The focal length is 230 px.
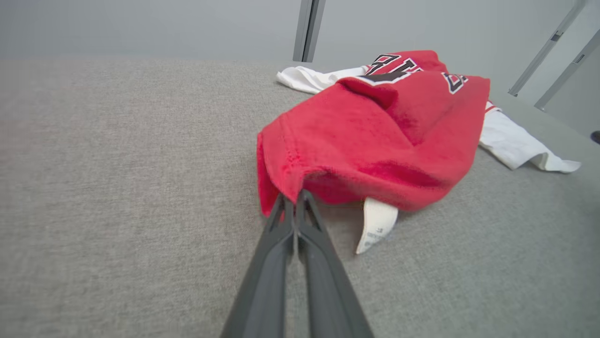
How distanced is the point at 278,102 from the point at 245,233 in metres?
0.150

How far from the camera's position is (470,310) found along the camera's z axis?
12.7 centimetres

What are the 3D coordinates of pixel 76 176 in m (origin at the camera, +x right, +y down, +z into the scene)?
(-0.135, -0.002, 0.133)

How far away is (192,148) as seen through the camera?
16.6 centimetres

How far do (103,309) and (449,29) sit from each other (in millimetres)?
1009

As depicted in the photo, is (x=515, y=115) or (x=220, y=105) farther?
(x=515, y=115)

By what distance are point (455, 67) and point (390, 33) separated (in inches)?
13.75

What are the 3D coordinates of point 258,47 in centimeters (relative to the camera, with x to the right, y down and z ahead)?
(-10.9, -35.1, 59.8)

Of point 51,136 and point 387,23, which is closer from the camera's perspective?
point 51,136

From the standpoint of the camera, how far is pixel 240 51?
0.591 m

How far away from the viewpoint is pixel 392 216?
0.135m

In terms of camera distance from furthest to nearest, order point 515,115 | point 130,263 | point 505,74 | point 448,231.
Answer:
point 505,74 → point 515,115 → point 448,231 → point 130,263

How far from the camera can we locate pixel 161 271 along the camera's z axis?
0.356 feet

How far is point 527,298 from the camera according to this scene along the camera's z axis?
138 mm

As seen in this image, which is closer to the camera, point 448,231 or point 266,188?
point 266,188

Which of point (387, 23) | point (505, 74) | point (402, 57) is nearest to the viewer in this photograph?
point (402, 57)

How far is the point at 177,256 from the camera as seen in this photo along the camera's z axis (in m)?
0.114

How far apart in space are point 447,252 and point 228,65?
305 millimetres

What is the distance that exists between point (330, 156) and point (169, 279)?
0.099 m

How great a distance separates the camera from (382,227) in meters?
0.131

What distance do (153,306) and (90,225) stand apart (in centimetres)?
5.7

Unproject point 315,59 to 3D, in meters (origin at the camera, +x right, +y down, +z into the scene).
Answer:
(0.047, -0.359, 0.676)

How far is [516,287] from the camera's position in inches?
5.57
